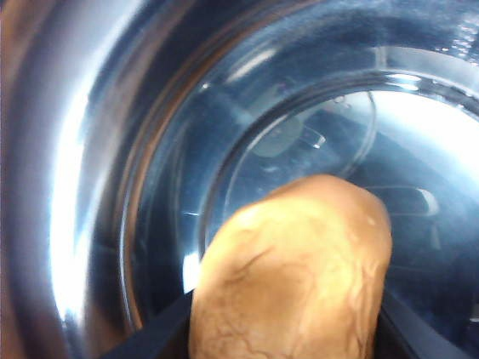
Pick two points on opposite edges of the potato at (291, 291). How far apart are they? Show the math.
True size: about 4.9 cm
Opposite edges: (194, 291), (382, 291)
Size in the image = 382 - 194 = 188 px
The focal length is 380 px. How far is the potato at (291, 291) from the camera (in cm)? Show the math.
Distance from the camera = focal length * true size / size in the image = 380 * 4.9 / 188 = 9.9 cm
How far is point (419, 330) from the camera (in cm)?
8.8
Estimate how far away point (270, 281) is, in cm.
9.1
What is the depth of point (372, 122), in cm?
16.3
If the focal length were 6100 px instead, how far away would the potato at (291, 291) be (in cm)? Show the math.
Distance from the camera = focal length * true size / size in the image = 6100 * 4.9 / 188 = 159.0 cm
